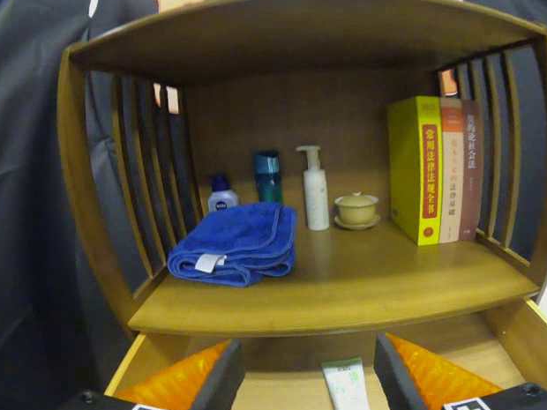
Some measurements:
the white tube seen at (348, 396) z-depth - 26.3 cm.
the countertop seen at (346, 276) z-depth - 37.0 cm.
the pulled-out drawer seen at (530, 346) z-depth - 20.8 cm.
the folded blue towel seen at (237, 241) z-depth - 40.5 cm.
